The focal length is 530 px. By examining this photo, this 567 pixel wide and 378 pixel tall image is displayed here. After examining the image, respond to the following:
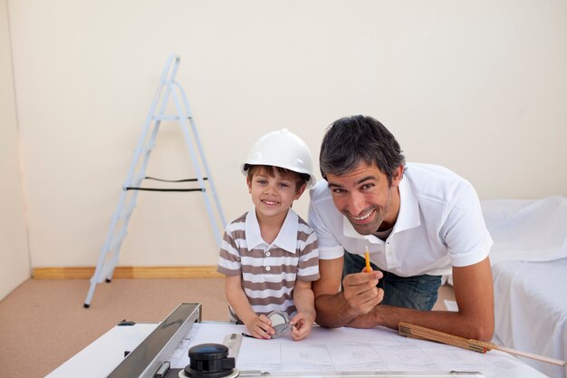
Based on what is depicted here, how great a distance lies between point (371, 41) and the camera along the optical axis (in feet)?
12.7

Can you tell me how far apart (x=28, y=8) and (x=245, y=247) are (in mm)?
3104

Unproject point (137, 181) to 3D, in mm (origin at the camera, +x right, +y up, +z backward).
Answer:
(-980, 49, -3582)

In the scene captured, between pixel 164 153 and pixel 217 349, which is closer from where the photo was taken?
pixel 217 349

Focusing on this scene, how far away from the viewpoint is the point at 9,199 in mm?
3678

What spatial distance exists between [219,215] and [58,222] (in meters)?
1.21

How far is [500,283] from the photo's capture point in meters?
2.72

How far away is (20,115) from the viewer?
3.88 meters

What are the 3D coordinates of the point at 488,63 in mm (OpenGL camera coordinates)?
(1507, 918, -3930)

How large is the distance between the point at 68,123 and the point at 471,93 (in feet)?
9.70

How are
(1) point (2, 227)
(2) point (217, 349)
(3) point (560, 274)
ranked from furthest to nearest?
(1) point (2, 227), (3) point (560, 274), (2) point (217, 349)

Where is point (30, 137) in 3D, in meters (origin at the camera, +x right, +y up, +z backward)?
(-1.84, 0.38, -3.90)

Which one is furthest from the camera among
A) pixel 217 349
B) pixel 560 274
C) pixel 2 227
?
pixel 2 227

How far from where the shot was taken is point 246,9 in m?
3.82

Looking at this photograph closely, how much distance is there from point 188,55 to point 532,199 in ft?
8.88

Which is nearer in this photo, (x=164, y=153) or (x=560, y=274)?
(x=560, y=274)

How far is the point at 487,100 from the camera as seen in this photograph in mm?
3955

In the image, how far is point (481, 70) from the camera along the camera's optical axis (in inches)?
155

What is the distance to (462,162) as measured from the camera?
4.00 meters

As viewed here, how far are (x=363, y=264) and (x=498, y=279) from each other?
1074 mm

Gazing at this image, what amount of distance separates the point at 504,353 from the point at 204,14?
10.6ft

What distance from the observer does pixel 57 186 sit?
3.94 m

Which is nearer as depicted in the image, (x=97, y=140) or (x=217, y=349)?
(x=217, y=349)
